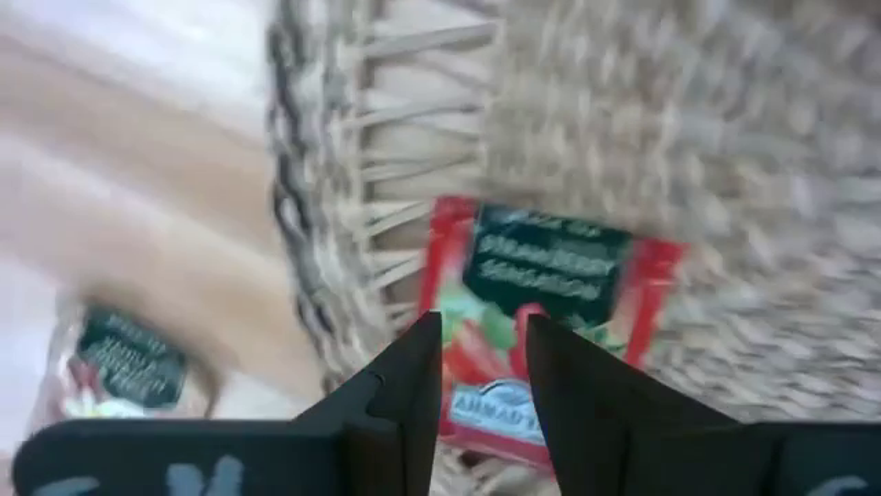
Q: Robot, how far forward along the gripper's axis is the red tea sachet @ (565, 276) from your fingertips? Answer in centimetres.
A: 1.2 centimetres
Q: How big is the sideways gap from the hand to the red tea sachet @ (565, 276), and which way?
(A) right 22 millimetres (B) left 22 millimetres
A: A
